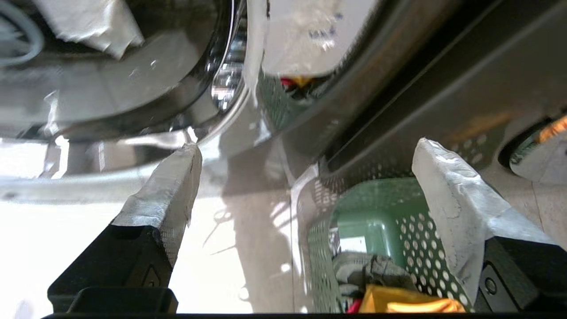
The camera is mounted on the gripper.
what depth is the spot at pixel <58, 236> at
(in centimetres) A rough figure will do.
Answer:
62 cm
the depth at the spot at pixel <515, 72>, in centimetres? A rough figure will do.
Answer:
20 cm
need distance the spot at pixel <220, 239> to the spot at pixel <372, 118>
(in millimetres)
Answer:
463 mm
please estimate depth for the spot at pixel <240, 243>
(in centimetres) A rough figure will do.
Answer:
66 cm
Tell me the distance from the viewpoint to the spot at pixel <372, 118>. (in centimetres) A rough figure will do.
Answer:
35 cm
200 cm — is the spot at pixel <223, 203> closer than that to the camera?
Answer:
yes
